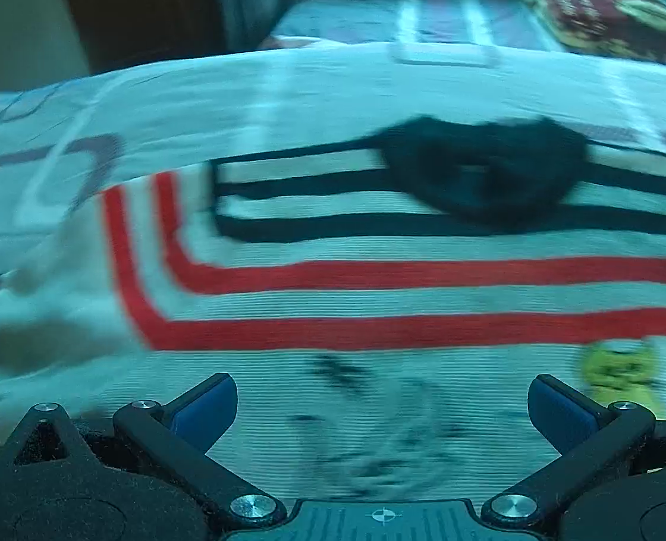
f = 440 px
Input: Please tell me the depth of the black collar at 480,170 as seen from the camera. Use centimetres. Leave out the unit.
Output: 28.5
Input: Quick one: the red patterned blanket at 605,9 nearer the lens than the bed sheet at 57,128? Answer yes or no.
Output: no
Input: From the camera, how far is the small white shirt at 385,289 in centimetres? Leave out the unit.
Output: 24.1
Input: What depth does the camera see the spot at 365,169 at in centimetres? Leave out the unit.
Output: 30.3
